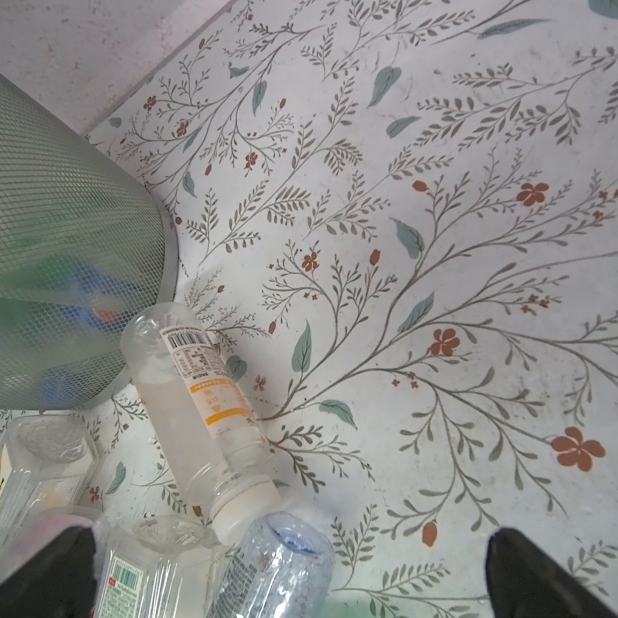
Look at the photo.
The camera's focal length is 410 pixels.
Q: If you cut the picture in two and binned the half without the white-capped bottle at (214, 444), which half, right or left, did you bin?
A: right
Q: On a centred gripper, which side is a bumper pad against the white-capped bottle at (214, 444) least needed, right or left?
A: right
